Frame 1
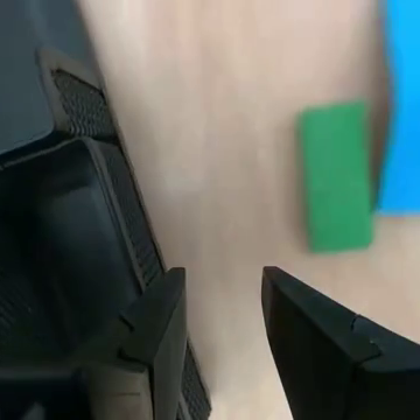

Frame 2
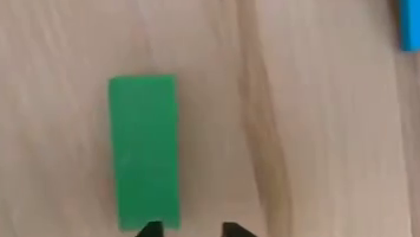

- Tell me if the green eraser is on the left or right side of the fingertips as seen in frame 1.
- right
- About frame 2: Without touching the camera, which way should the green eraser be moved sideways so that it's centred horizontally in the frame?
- right
